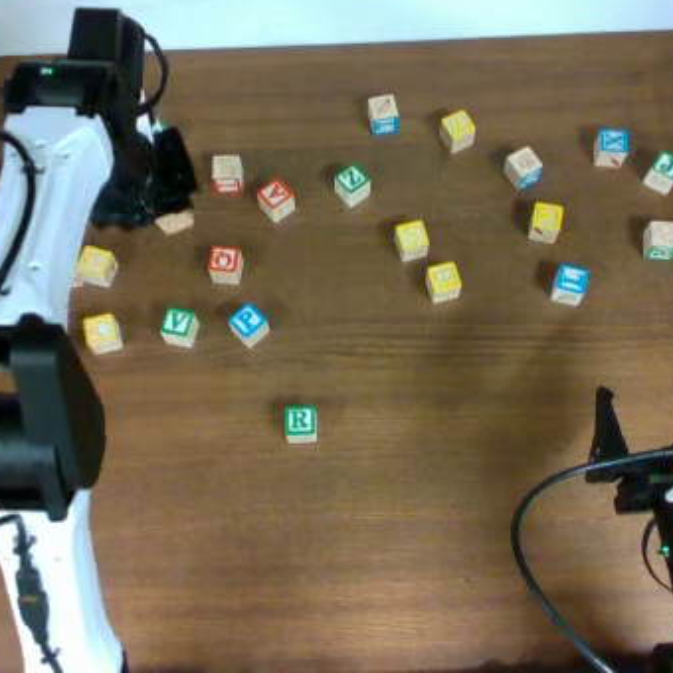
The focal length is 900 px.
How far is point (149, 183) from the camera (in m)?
0.784
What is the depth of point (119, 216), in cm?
81.0
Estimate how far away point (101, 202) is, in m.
0.815
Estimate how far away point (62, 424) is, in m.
0.531
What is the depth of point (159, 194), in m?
0.810
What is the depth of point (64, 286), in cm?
57.4
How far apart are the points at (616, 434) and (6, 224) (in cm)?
48.0
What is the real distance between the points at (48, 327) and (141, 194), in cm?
29.8
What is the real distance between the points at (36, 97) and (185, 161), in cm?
19.9
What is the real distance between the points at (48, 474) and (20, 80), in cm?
28.1
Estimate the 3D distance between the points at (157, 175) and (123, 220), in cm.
5.7
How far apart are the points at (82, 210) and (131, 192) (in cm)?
17.4
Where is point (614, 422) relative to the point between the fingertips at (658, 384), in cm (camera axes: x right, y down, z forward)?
-4.9, 2.7, -4.0
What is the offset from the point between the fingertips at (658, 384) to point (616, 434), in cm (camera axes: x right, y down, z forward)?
-5.0, 3.6, -5.0
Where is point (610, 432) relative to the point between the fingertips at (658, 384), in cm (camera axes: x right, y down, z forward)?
-5.4, 3.4, -4.8
